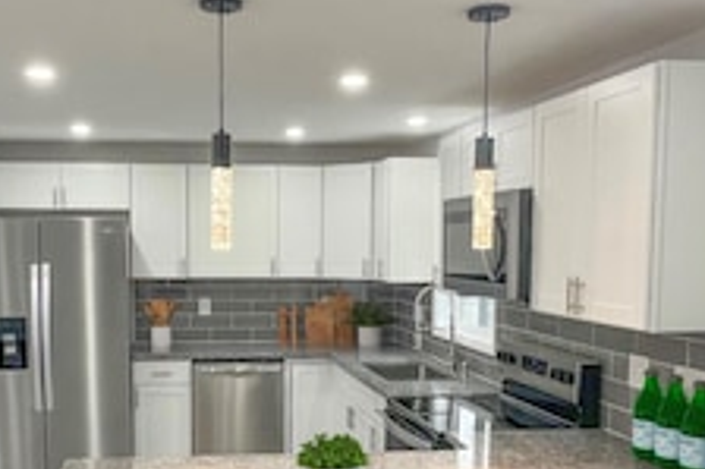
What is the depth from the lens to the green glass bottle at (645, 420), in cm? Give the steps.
Edges: (652, 367), (639, 458)
Actual size across the view ≈ 32.1 cm
Size in the image = √((652 − 639)² + (458 − 367)²) = 92 px
Focal length ≈ 890 px
Depth = focal length × actual size ÷ size in the image = 890 × 32.1 ÷ 92 = 310.5 cm
